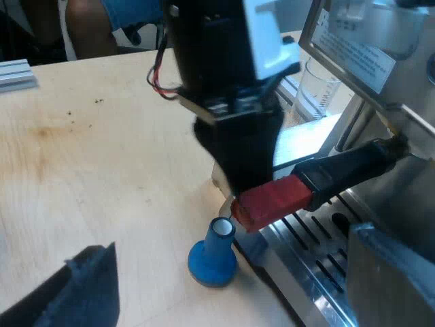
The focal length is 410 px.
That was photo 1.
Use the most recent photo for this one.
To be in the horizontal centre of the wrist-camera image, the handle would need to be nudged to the left.
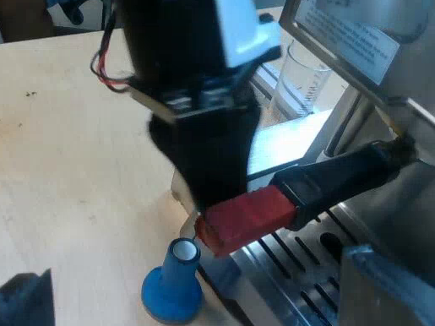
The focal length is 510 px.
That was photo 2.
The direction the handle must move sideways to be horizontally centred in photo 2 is left.
